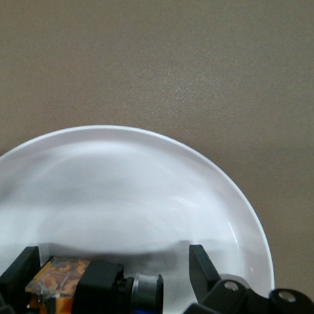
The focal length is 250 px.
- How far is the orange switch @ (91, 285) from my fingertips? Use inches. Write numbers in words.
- two inches
